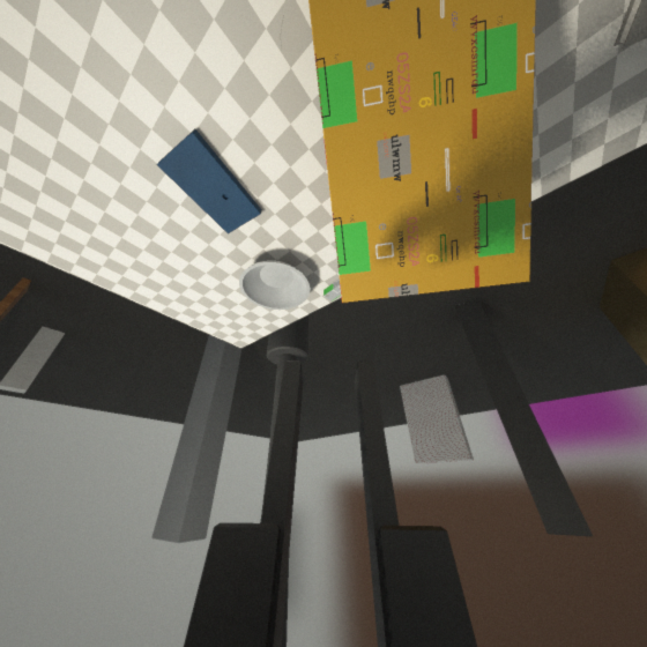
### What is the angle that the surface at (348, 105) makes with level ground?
45 degrees

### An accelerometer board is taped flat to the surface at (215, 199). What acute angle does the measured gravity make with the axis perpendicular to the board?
0 degrees

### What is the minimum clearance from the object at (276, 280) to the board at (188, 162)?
4.4 cm

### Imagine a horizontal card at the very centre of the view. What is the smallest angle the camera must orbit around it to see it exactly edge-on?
34 degrees

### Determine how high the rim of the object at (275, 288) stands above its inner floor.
2.4 cm

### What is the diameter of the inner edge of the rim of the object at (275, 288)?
8.8 cm

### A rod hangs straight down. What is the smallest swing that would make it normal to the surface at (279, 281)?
1 degree

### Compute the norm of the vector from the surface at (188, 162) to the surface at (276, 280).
16.8 cm

